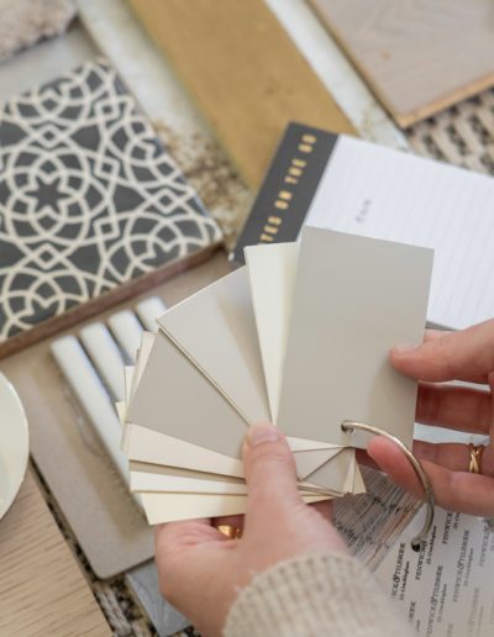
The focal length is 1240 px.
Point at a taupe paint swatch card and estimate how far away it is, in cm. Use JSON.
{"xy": [352, 336], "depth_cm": 50.5}
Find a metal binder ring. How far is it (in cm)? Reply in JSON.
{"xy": [416, 468], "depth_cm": 49.3}
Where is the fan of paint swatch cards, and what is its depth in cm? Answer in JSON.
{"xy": [276, 370], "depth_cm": 49.8}
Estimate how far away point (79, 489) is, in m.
0.567
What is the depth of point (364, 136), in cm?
64.4
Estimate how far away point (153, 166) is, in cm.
63.4
